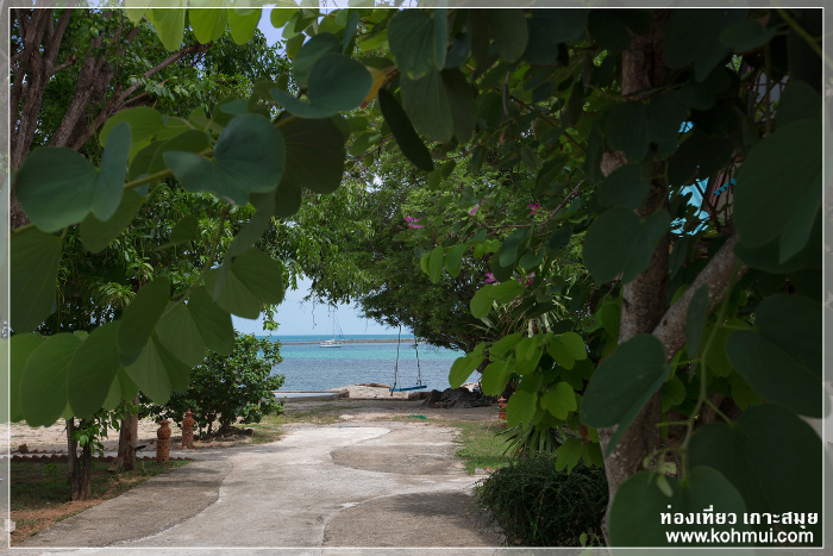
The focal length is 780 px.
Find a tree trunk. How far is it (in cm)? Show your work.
Pixel: (646, 281)
Edge pixels: (608, 543), (651, 14)
Apparent span = √((651 − 608)² + (543 − 14)²) = 531 px
Physical span ≈ 313.4 cm
Distance = focal length × physical span / apparent span = 780 × 313.4 / 531 = 460.4 cm
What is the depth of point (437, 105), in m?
4.36
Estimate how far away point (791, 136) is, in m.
4.24
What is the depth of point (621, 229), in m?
4.36
